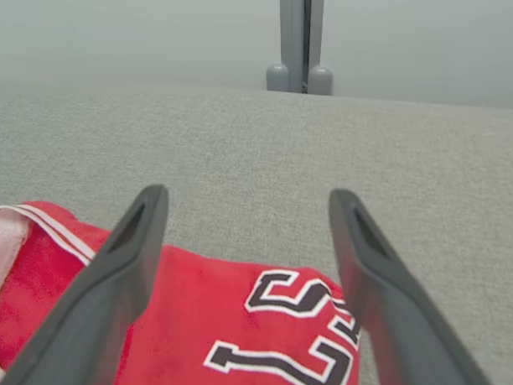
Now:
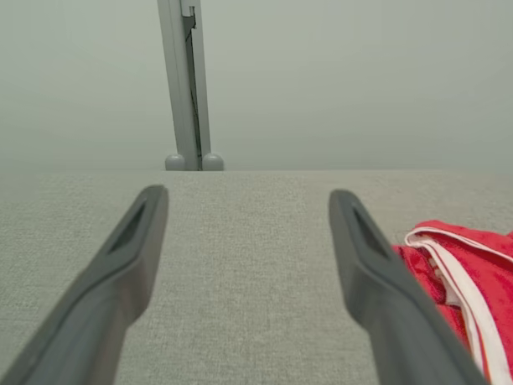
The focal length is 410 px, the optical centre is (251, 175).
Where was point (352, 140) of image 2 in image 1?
[499, 61]
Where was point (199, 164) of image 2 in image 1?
[304, 77]
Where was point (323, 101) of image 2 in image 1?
[472, 7]
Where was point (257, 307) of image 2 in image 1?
hidden
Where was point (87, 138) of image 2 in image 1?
[183, 40]
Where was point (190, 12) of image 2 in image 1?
out of view
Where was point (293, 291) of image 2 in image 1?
[454, 287]
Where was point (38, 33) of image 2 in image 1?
out of view
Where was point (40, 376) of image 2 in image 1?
on the gripper
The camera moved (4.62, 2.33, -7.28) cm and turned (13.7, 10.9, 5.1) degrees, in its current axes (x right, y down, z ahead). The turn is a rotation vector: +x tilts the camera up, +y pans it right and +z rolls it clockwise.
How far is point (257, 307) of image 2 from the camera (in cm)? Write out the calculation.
Match in image 1: hidden, so can't triangulate
Depth by eye ~ 28.1 cm
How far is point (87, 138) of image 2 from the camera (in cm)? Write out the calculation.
Match in image 1: (183, 40)
Lens distortion: small
Without the rotation = (183, 40) rotated by (-13.7, -10.9, -5.1) degrees = (97, 148)
Shift in x = 97 - 87 = 10 px
Pixels from centre = 97 - 251 = -154 px
Depth = (focal length * move right - pixels from centre * move ahead) / shift = (410 * 4.62 - (-154) * (-7.28)) / 10 = (1894.2 - 1121.12) / 10 = 773.08 / 10 = 77.3 cm
